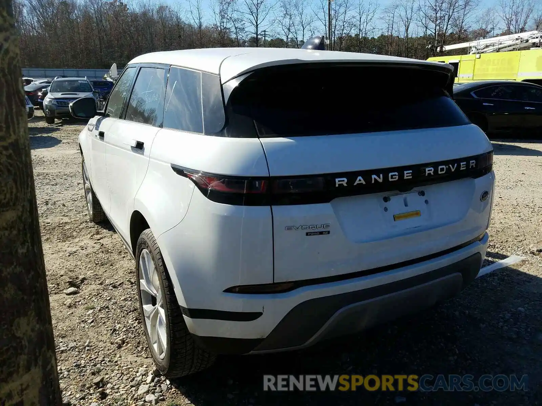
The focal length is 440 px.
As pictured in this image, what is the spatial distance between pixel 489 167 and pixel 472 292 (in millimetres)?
1414

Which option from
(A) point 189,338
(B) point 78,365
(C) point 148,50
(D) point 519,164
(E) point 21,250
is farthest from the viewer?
(C) point 148,50

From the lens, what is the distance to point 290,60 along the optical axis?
7.07 feet

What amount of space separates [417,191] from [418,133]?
322 mm

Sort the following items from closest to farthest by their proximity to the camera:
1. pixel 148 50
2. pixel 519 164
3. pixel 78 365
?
pixel 78 365
pixel 519 164
pixel 148 50

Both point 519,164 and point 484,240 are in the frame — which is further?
point 519,164

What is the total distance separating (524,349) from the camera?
2.90 m

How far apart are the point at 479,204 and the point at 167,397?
2.13 meters

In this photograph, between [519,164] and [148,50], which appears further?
[148,50]

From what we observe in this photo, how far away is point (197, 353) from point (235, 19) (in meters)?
47.3

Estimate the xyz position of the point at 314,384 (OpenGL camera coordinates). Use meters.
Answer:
(0.26, -1.08, -2.62)

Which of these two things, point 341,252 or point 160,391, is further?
point 160,391

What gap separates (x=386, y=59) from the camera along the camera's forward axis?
2.44m

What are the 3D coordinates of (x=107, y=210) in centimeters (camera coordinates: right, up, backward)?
(-145, -7, -391)

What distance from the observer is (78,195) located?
6938 millimetres

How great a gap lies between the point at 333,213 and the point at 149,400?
1510 millimetres

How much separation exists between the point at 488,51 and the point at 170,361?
2477cm

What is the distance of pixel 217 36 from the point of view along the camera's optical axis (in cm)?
4844

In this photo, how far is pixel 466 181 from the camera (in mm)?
2533

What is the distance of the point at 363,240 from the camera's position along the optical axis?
212 cm

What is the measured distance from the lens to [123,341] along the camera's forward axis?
9.99 feet

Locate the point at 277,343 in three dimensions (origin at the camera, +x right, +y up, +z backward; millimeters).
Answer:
(30, -676, -2113)

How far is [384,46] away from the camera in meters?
42.3
